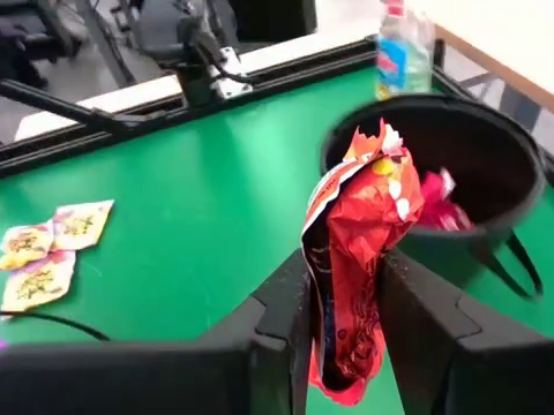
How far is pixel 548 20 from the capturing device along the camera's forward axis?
2.031ft

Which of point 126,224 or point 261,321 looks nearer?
point 261,321

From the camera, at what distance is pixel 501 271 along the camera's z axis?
271 millimetres

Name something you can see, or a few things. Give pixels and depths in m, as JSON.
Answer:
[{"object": "red candy packet", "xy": [354, 249], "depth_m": 0.091}]

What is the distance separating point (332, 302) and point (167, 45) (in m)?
0.544

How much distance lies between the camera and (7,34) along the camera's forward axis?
10.19 inches

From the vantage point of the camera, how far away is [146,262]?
0.454m

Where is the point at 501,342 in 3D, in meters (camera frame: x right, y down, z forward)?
(0.035, 0.021, 0.056)

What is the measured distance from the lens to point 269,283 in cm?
8.2

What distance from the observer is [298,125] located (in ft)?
1.912

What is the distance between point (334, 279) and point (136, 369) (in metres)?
0.063

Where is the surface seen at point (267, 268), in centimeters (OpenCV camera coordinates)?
(-1.0, 6.7, 41.7)

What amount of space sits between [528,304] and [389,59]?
0.338m

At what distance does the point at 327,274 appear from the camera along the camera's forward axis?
0.305 ft

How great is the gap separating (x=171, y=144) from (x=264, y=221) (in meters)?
0.239

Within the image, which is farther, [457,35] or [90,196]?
[457,35]

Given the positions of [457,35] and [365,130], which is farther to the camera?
[457,35]

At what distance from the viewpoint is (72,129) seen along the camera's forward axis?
2.128ft
